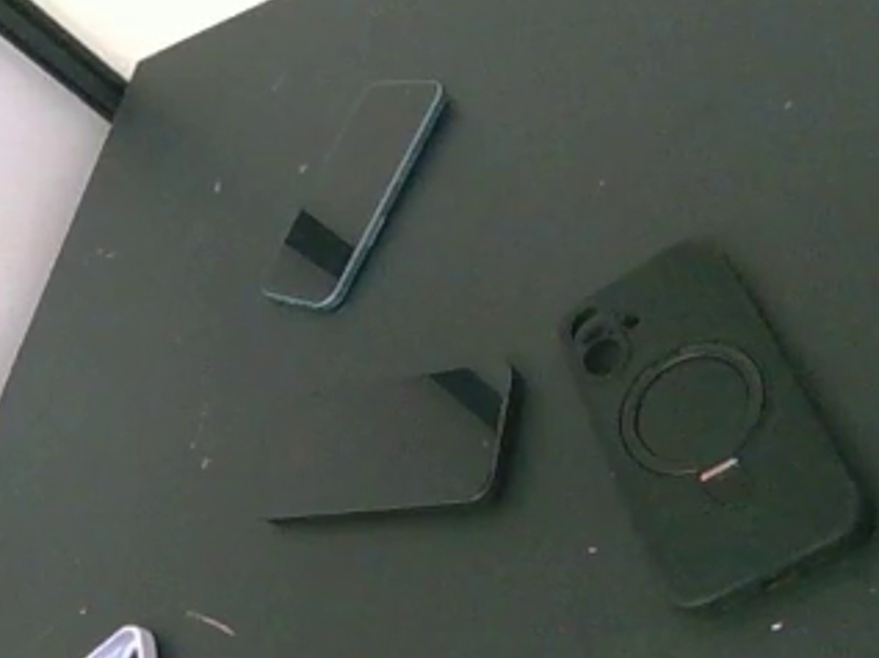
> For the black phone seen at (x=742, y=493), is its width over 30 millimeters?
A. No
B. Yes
B. Yes
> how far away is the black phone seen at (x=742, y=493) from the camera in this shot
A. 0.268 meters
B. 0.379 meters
B. 0.379 meters
